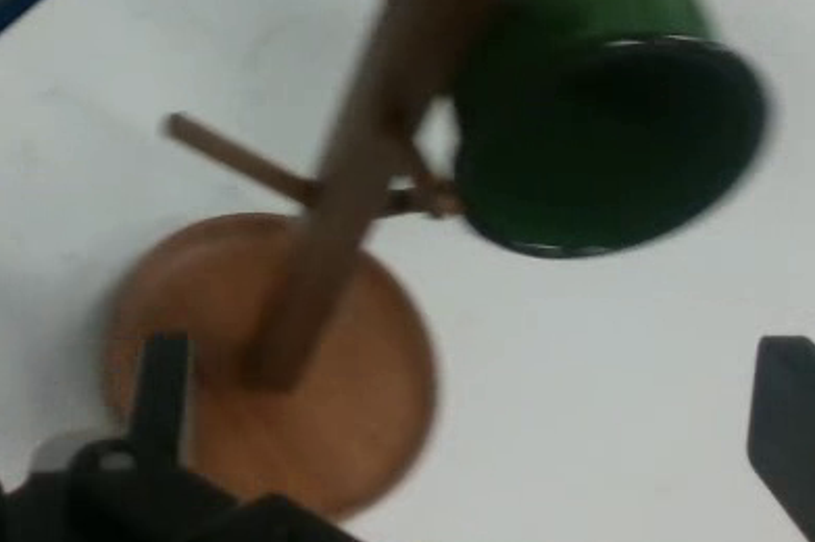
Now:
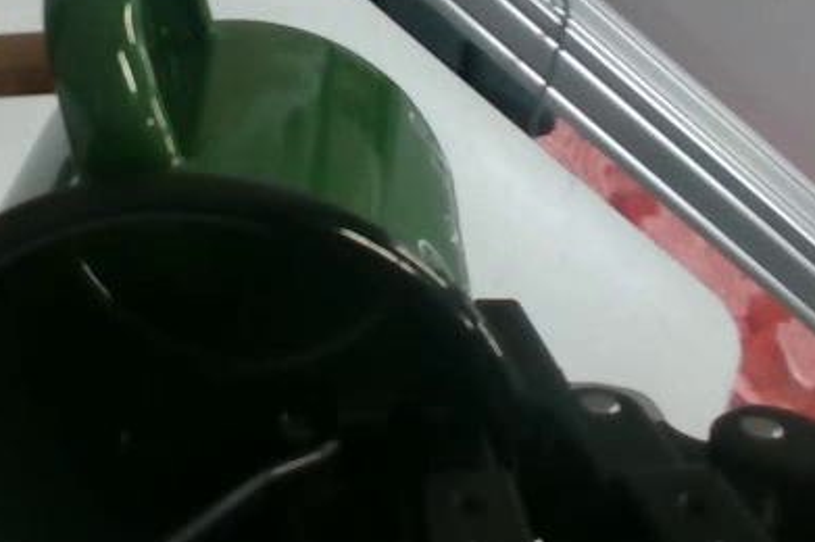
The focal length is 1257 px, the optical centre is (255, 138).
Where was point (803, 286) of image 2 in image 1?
out of view
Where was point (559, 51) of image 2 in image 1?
out of view
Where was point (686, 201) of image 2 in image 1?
out of view
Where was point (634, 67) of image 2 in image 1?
out of view
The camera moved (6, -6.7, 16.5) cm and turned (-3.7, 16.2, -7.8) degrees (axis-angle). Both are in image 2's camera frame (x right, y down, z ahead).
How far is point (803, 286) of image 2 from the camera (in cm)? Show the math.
Match in image 1: out of view, so can't triangulate
Depth ≈ 91.3 cm
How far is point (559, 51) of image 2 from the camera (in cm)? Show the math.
Match in image 1: out of view, so can't triangulate
Depth ≈ 87.9 cm
